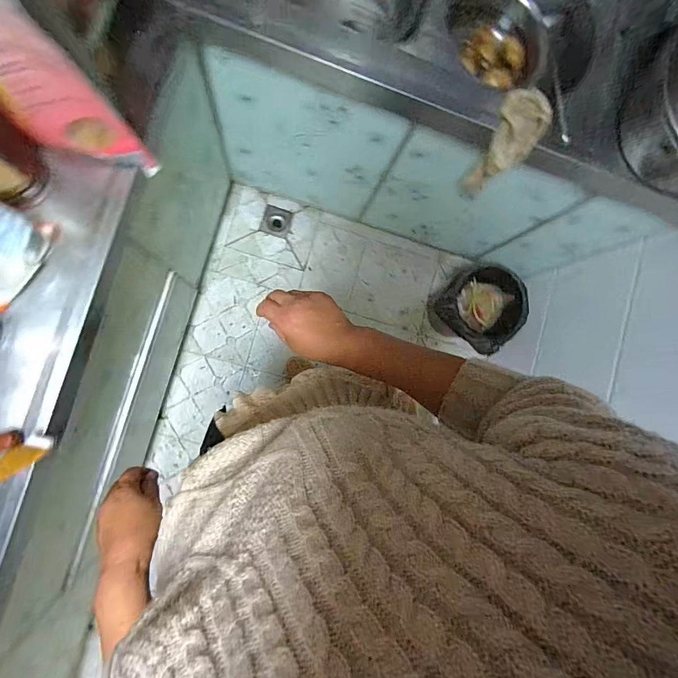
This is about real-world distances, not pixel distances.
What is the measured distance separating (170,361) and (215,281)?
1.117ft

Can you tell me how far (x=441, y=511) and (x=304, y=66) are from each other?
0.823 metres

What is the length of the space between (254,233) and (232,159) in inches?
11.93

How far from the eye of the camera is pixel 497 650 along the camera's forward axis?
0.453 ft

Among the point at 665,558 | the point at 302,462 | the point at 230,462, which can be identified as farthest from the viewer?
the point at 230,462

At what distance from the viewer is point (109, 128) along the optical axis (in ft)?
1.647

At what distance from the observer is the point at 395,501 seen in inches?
8.40

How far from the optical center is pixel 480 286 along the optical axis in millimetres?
1287

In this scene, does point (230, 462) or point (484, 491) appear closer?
point (484, 491)

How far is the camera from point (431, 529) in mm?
187

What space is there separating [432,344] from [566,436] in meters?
1.230

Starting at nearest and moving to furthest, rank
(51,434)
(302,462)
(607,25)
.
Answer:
(302,462), (51,434), (607,25)

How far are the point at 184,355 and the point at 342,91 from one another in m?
0.951

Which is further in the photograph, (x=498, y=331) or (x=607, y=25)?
(x=498, y=331)

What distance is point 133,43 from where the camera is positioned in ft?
1.788

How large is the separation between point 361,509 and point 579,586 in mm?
110

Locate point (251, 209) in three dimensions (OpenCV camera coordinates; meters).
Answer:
(-0.321, -0.473, 1.367)

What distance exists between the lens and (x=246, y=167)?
111.2cm

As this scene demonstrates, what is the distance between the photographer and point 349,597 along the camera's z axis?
18.3 centimetres

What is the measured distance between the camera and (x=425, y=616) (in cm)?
15.8

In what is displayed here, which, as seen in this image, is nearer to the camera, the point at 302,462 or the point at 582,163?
the point at 302,462

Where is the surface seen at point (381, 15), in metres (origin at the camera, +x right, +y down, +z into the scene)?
(0.095, -0.722, 0.834)

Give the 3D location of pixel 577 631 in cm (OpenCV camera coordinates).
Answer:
(8.6, 10.5, 13.4)
